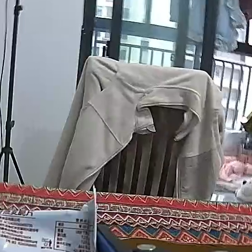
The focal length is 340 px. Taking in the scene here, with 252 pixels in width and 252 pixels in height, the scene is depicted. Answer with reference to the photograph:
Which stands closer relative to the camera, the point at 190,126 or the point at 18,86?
the point at 190,126

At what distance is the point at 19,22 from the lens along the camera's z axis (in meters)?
1.575

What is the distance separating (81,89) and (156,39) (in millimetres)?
1058

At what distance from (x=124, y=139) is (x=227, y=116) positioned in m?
3.090

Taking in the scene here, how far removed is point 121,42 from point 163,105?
3.185 feet

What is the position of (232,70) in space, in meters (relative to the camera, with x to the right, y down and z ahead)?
(1.270, -0.644, 3.882)

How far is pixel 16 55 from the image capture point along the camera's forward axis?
1599mm

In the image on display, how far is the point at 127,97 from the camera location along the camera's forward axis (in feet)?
3.703

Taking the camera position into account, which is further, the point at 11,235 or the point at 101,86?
the point at 101,86

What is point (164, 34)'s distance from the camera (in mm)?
2061

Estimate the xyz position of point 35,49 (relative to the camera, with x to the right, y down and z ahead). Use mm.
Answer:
(-443, -391, 1667)

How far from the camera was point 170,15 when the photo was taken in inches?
80.35

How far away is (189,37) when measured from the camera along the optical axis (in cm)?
206.7

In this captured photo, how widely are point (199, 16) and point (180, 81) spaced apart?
1.101 meters

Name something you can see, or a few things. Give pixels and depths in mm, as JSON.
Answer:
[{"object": "beige jacket", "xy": [136, 119], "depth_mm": 1135}, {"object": "light stand", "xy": [16, 27], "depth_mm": 1552}]

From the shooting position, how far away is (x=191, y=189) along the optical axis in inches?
45.53

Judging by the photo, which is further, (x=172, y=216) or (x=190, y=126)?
(x=190, y=126)

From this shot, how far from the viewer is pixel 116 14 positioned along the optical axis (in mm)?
1877
